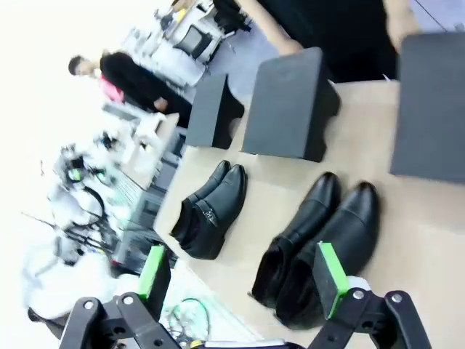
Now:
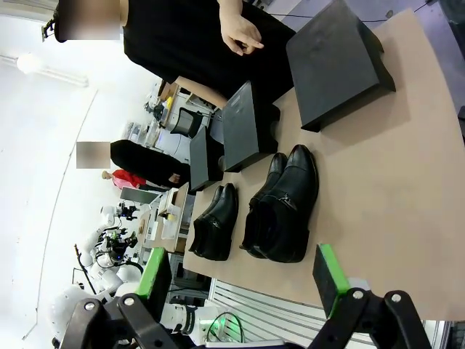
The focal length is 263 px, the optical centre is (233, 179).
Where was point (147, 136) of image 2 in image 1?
[147, 43]
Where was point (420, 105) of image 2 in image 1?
out of view
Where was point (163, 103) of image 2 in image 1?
[174, 14]
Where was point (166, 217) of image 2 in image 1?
[144, 146]
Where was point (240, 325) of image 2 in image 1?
[208, 316]
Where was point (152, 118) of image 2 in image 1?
[157, 26]
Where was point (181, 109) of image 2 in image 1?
[191, 26]
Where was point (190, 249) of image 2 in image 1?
[172, 233]
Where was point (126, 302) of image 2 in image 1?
on the gripper
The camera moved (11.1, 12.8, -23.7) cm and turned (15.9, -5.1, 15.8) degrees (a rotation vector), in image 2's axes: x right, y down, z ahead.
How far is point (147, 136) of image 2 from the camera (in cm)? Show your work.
Same point in image 1: (147, 43)
Lens distortion: too large to triangulate
Depth by eye ≈ 558.5 cm
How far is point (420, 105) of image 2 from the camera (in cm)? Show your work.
Same point in image 1: out of view, so can't triangulate
Depth by eye ≈ 35.3 cm
